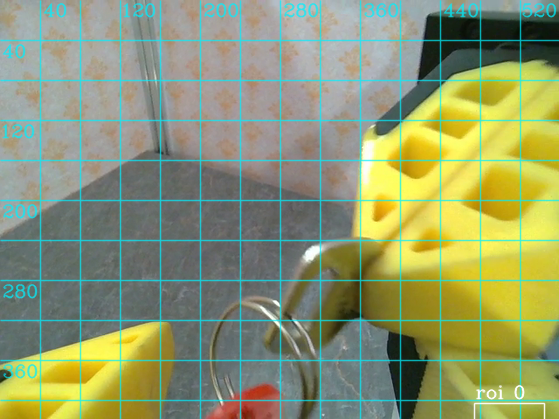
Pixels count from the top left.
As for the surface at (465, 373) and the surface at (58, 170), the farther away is the surface at (58, 170).
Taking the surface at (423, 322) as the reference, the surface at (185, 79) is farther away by 75.1 cm.
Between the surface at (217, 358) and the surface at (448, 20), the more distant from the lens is the surface at (217, 358).
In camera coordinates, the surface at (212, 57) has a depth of 75.7 cm.
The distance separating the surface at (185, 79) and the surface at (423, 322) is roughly 85.7 cm.
